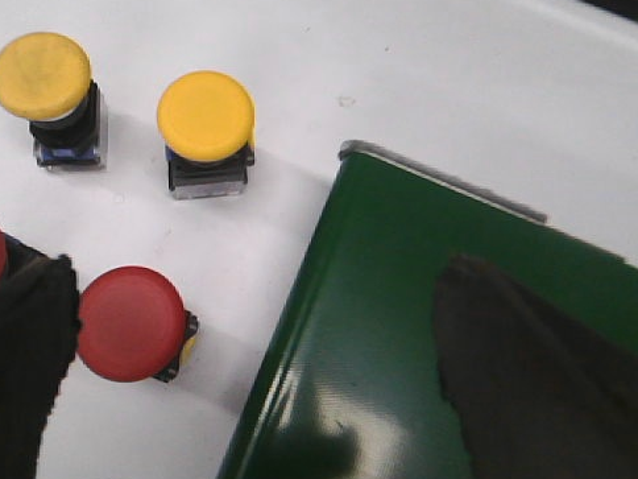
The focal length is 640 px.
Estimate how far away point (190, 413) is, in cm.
27.9
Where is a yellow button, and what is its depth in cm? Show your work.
Pixel: (207, 114)
Endpoints: (157, 116), (253, 116)
Size in the image = 253 − 157 = 96 px
Actual size ≈ 3.7 cm
Depth = focal length × actual size / size in the image = 640 × 3.7 / 96 = 24.7 cm
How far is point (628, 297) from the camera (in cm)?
24.1
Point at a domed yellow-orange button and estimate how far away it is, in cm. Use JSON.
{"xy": [42, 69], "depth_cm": 25.1}
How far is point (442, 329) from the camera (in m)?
0.114
